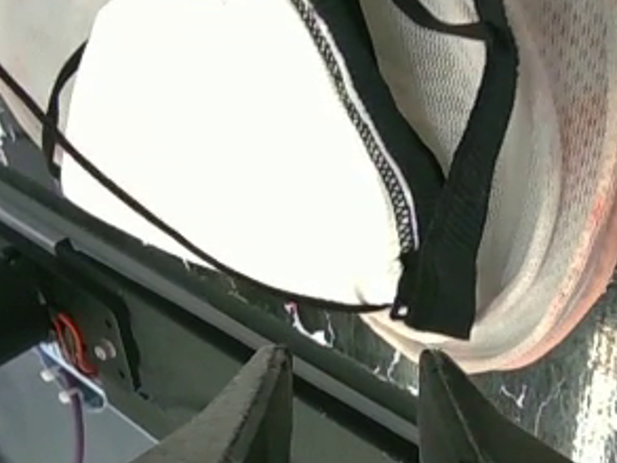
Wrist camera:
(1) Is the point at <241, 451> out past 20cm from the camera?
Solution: No.
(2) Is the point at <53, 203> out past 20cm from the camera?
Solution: Yes.
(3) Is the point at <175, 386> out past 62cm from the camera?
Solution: No.
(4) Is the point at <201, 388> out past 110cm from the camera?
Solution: No.
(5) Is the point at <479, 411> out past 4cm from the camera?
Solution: Yes.
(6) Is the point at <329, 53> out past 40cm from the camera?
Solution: No.
